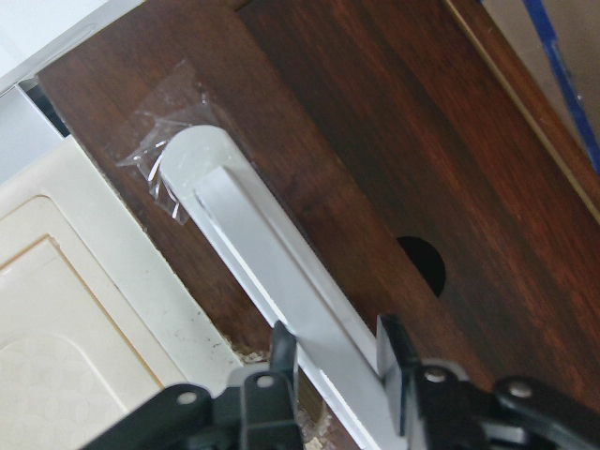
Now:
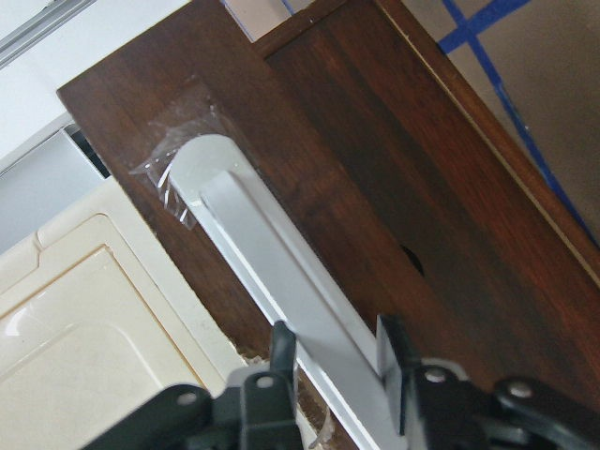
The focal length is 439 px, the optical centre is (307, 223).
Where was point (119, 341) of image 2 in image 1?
[71, 355]
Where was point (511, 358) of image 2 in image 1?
[543, 370]
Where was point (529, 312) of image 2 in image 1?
[565, 317]
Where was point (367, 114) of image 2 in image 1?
[383, 75]
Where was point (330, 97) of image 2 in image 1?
[336, 52]
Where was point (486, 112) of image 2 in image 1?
[525, 77]
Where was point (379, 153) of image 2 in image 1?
[396, 124]
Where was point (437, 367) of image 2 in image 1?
on the gripper
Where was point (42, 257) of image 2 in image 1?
out of view
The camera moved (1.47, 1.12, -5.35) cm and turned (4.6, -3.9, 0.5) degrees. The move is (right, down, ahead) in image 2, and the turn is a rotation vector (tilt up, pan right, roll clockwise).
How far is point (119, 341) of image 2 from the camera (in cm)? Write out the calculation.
In image 1: (71, 355)
Lens distortion: small
Corrected for the turn = (71, 355) rotated by (-4.6, 3.9, -0.5) degrees = (104, 391)
Disparity in y = 391 - 341 = 50 px
Pixels from centre = 391 - 223 = 168 px
Depth = (focal length * move down - pixels from centre * move ahead) / disparity = (439 * 1.12 - 168 * (-5.35)) / 50 = (491.68 - (-898.8)) / 50 = 1390.48 / 50 = 27.8 cm
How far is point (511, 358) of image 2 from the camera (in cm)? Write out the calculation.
In image 1: (543, 370)
Lens distortion: small
Corrected for the turn = (543, 370) rotated by (-4.6, 3.9, -0.5) degrees = (593, 415)
Disparity in x = 593 - 511 = 82 px
Pixels from centre = 593 - 307 = 286 px
Depth = (focal length * move right - pixels from centre * move ahead) / disparity = (439 * 1.47 - 286 * (-5.35)) / 82 = (645.33 - (-1530.1)) / 82 = 2175.43 / 82 = 26.5 cm
